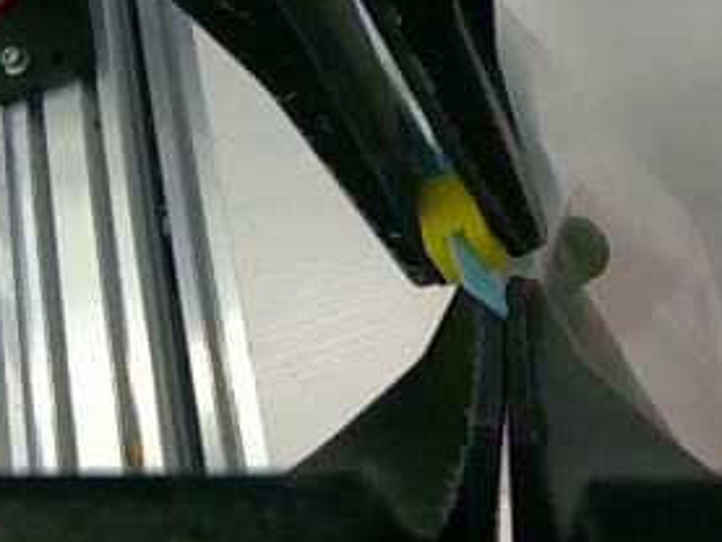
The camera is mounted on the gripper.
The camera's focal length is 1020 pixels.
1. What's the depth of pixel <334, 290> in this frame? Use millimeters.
450 millimeters
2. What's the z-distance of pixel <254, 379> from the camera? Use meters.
0.453 meters
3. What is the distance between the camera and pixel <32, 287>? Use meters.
0.501 meters
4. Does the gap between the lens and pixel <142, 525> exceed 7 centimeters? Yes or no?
No
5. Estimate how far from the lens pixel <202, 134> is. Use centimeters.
49.7 centimeters
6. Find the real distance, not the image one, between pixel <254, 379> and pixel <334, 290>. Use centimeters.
5.0 centimeters
